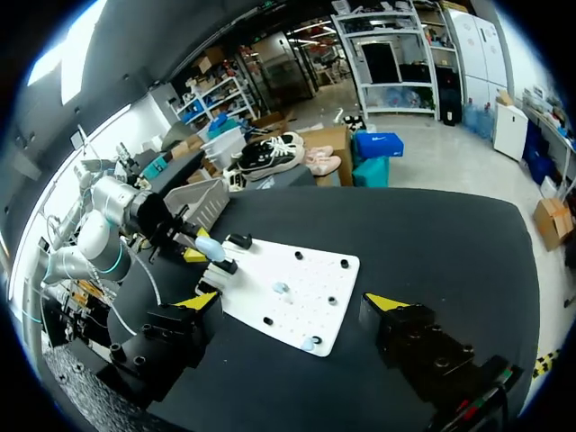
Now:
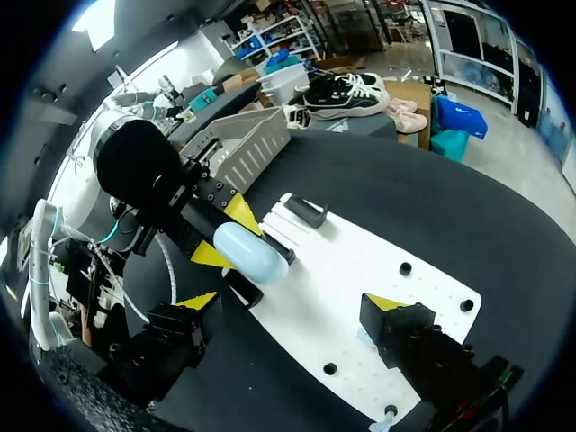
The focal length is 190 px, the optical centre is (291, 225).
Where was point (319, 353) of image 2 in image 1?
[259, 314]
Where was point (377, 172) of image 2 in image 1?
[283, 209]
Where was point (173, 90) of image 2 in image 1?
[129, 158]
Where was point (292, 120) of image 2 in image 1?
[232, 183]
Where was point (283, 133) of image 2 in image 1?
[224, 196]
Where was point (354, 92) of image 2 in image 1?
[275, 152]
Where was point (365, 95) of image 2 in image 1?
[284, 153]
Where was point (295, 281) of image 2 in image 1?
[240, 280]
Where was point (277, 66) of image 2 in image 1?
[218, 130]
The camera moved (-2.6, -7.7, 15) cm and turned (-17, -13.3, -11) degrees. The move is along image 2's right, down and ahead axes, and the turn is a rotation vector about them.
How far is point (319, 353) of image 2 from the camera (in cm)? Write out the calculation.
Same point in image 1: (259, 314)
Lens distortion: too large to triangulate
Depth ~ 15.7 cm
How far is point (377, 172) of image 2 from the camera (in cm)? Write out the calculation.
Same point in image 1: (283, 209)
Lens distortion: too large to triangulate
Depth ~ 24.9 cm
